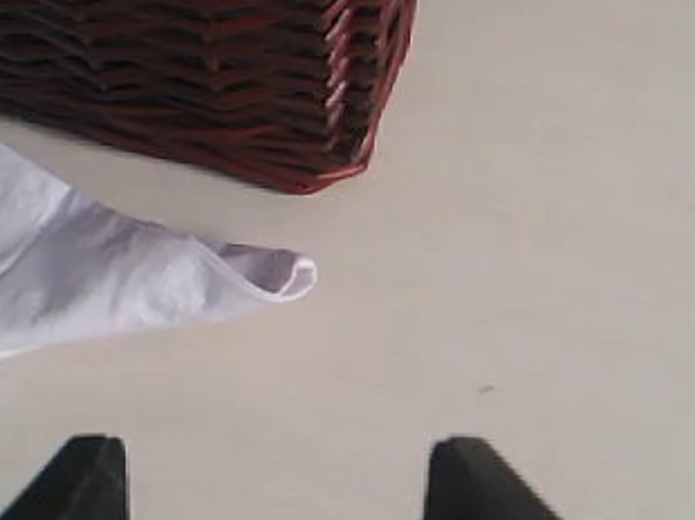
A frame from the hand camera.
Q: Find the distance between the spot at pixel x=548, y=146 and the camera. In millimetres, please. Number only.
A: 438
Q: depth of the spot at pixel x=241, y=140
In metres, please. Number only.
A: 0.406
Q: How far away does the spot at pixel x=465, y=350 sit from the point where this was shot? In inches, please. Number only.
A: 16.0
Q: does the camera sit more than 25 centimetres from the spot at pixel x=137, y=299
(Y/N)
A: Y
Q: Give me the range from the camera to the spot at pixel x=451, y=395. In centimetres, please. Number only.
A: 40.0
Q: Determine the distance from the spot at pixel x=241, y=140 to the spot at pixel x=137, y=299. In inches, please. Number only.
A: 2.8
